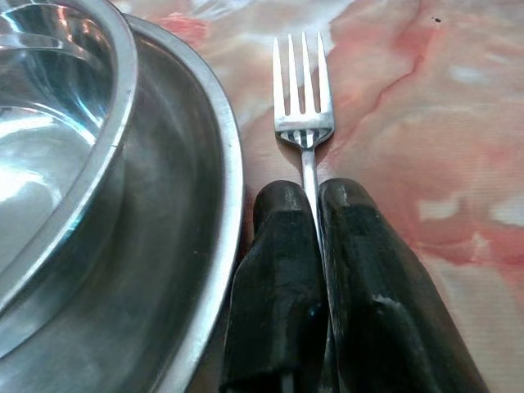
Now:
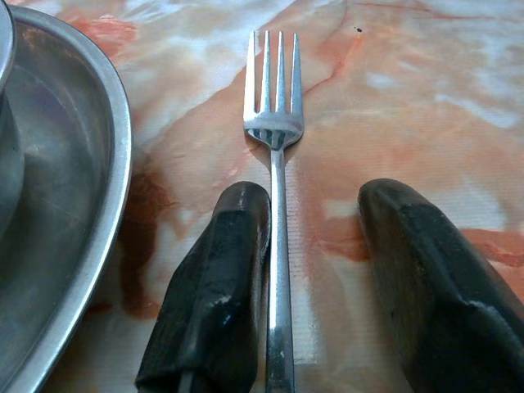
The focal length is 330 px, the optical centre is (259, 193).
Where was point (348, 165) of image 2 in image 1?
[439, 165]
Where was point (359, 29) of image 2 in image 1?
[437, 19]
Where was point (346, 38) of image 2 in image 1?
[424, 29]
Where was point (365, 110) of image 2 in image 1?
[452, 106]
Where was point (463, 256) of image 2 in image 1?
on the gripper
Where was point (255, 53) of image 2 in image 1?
[330, 48]
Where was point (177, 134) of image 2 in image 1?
[259, 132]
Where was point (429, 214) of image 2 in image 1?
on the gripper
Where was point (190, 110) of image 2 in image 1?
[269, 108]
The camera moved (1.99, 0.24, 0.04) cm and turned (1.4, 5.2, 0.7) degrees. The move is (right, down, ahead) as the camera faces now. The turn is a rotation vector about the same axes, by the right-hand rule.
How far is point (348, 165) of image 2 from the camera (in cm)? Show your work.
Match in image 1: (439, 165)
Lens distortion: small
Without the rotation = (439, 165) rotated by (-1.4, -5.2, -0.7) degrees = (401, 172)
Disparity in x = 401 − 348 = 53 px
Pixels from centre = 401 − 259 = 142 px
Depth = (focal length × move right − pixels from centre × move ahead) ÷ disparity = (330 × 1.99 − 142 × 0.04) ÷ 53 = (656.7 − 5.68) ÷ 53 = 651.02 ÷ 53 = 12.3 cm
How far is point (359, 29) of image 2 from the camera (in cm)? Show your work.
Match in image 1: (437, 19)
Lens distortion: small
Without the rotation = (437, 19) rotated by (-1.4, -5.2, -0.7) degrees = (396, 34)
Disparity in x = 396 − 359 = 37 px
Pixels from centre = 396 − 259 = 137 px
Depth = (focal length × move right − pixels from centre × move ahead) ÷ disparity = (330 × 1.99 − 137 × 0.04) ÷ 37 = (656.7 − 5.48) ÷ 37 = 651.22 ÷ 37 = 17.6 cm
